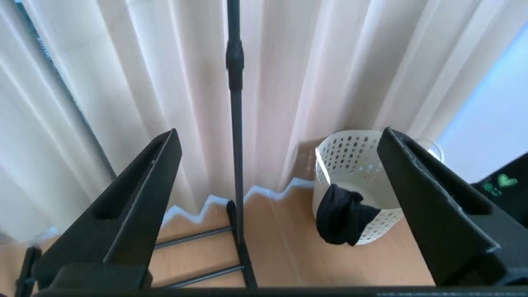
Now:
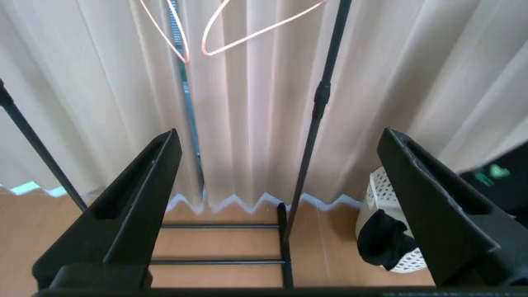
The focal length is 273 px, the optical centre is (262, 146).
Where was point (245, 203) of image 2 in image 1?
[189, 212]
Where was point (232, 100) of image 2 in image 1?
[136, 92]
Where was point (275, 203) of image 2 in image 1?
[223, 203]
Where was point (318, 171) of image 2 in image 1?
[263, 160]
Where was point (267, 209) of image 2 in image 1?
[216, 213]
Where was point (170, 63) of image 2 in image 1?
[28, 52]
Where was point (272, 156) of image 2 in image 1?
[206, 152]
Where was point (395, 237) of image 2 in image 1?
[353, 209]
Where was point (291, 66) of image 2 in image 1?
[199, 38]
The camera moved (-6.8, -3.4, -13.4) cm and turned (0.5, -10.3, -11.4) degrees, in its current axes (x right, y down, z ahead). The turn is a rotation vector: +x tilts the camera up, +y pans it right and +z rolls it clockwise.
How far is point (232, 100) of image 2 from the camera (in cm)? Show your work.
Match in image 1: (136, 92)
Lens distortion: small
Corrected for the turn = (136, 92) rotated by (-0.5, 10.3, 11.4) degrees = (203, 80)
Shift in x = 203 - 232 = -29 px
Pixels from centre = 203 - 262 = -59 px
Depth = (focal length * move right - pixels from centre * move ahead) / shift = (273 * (-6.8) - (-59) * (-13.4)) / (-29) = (-1856.4 - 790.6) / (-29) = -2647 / (-29) = 91.3 cm
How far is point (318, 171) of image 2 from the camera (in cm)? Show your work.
Match in image 1: (263, 160)
Lens distortion: small
Corrected for the turn = (263, 160) rotated by (-0.5, 10.3, 11.4) degrees = (309, 167)
Shift in x = 309 - 318 = -9 px, too small to triangulate
Estimated depth ~ 124.4 cm
